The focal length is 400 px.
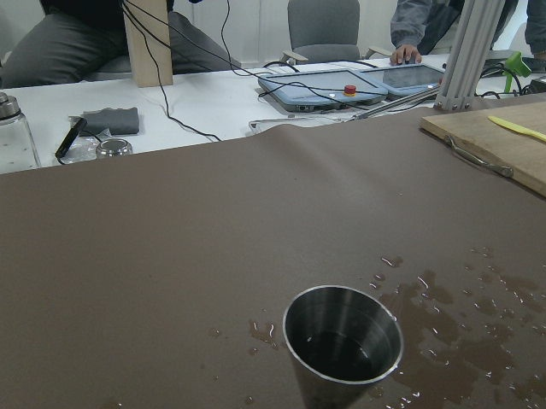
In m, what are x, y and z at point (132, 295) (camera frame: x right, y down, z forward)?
(-0.112, 0.072, 0.317)

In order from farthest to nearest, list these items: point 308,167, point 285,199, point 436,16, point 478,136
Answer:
point 436,16, point 478,136, point 308,167, point 285,199

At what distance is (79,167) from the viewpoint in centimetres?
47.8

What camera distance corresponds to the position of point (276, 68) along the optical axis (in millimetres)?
1234

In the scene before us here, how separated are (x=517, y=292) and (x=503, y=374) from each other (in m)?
0.095

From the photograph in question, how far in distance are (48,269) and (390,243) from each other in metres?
0.311

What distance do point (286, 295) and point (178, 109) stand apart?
0.718 metres

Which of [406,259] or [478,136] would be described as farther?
[478,136]

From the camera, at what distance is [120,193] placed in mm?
438

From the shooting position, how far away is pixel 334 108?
97.3cm

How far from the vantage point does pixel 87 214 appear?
15.81 inches

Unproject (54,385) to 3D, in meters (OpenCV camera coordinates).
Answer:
(-0.139, 0.115, 0.251)

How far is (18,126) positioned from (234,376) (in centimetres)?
42.7

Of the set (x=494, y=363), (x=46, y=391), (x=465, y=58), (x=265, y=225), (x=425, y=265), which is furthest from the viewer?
(x=465, y=58)

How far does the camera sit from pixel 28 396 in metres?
0.244

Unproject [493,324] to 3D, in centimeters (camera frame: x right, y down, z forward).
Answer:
(17.5, 9.5, 31.3)

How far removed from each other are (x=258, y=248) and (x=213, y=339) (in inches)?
4.20

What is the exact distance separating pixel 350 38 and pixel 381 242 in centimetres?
204.4

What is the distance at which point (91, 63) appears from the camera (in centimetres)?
122.9

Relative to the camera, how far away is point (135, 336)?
11.21 inches

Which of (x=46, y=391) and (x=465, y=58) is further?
(x=465, y=58)

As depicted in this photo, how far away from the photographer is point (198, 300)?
1.040 feet
